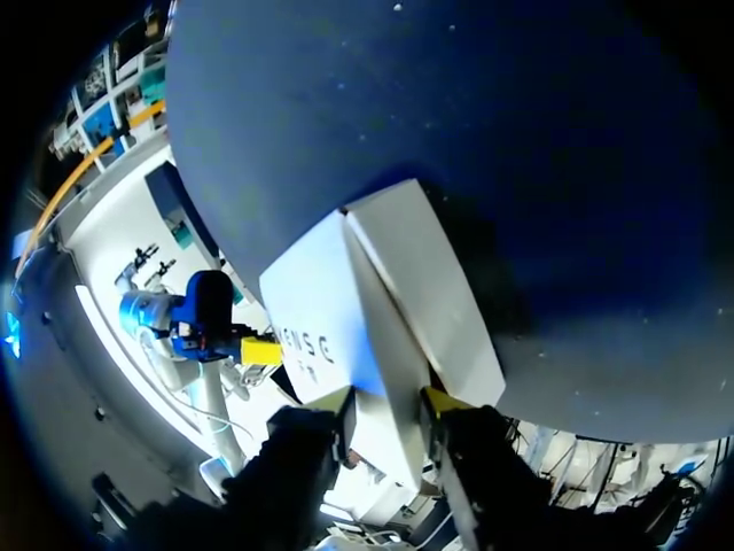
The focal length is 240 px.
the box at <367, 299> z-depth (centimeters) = 8
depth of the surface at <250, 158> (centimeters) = 16
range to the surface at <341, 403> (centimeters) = 9
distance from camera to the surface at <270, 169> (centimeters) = 15
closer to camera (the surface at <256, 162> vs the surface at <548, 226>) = surface at <548, 226>
